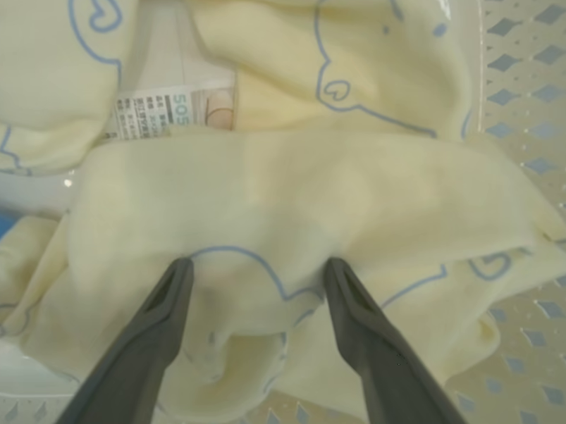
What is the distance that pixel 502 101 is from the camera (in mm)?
160

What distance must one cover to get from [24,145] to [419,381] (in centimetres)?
13.0

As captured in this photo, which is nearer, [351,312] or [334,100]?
[351,312]

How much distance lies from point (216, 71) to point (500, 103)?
0.128m

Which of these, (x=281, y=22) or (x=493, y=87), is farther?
(x=493, y=87)

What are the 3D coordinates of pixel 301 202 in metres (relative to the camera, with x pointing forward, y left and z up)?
(0.103, -0.005, 0.003)

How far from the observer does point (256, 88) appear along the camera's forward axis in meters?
0.125

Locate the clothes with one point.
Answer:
[268,190]

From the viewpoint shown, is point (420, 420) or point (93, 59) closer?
point (420, 420)

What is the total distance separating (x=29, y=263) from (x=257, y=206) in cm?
8.3

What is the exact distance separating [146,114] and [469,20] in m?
0.139

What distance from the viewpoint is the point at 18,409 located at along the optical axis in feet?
0.433

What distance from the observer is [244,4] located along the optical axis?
112mm

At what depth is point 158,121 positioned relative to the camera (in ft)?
0.413

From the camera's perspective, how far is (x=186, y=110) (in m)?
0.126

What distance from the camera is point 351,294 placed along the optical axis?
3.50 inches

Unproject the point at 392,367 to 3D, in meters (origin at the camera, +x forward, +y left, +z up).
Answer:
(0.070, -0.022, -0.031)

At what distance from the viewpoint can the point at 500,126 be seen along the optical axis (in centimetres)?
16.2
